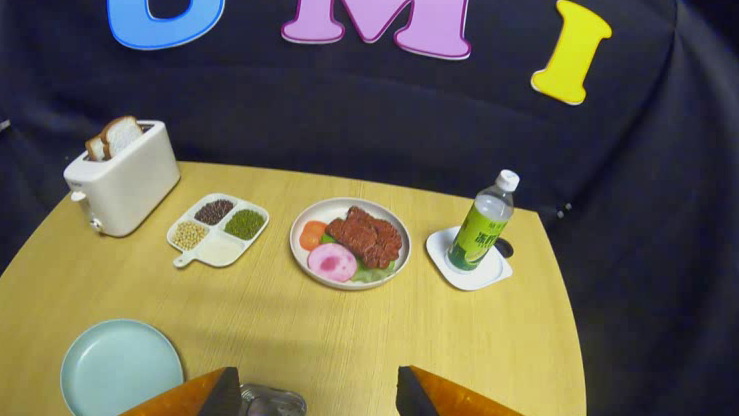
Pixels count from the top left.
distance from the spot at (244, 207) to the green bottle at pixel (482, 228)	41.8 cm
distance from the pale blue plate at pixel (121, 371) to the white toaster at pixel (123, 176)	37.1 cm
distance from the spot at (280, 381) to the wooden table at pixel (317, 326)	10.3 cm
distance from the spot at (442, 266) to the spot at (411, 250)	6.6 cm
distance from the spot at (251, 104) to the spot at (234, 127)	8.1 cm
